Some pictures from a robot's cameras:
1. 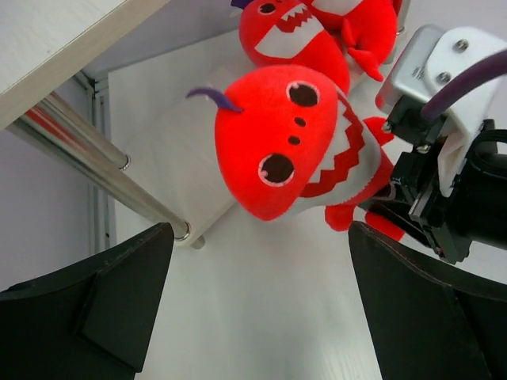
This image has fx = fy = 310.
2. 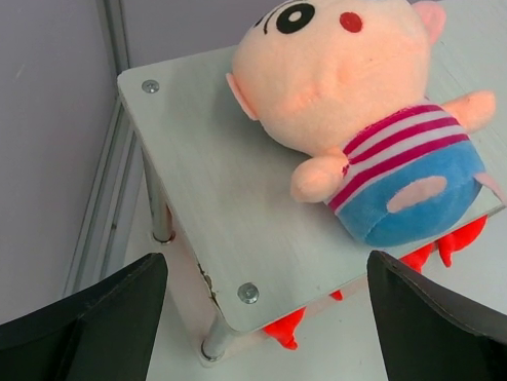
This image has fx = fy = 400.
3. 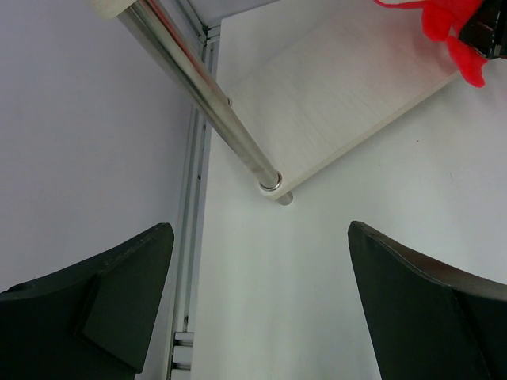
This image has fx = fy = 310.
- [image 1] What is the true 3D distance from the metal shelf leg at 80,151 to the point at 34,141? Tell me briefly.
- Looks like 1.3 in.
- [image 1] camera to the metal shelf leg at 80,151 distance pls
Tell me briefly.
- The camera is 8.9 in from the metal shelf leg at 80,151.
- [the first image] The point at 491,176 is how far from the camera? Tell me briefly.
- 6.6 in, roughly.
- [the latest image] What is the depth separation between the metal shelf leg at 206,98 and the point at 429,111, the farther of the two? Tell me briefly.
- Around 7.3 in deeper.
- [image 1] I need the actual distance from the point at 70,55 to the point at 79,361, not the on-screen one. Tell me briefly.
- Looks like 6.4 in.
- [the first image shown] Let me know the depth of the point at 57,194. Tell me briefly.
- That's 20.3 in.
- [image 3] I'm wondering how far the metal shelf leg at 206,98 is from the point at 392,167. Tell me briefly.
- 11.2 in
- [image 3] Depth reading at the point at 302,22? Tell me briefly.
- It's 22.7 in away.
